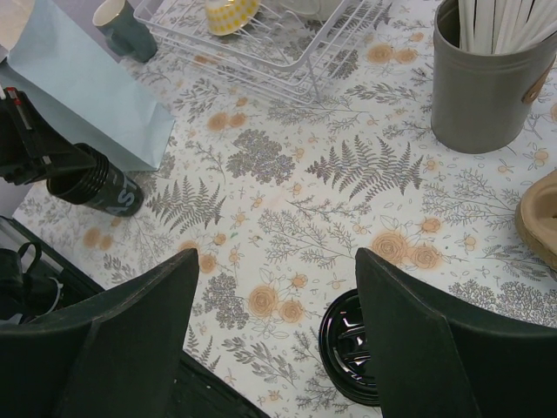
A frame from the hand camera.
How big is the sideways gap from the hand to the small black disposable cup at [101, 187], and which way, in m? 0.26 m left
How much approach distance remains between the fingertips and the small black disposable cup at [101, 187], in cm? 26 cm
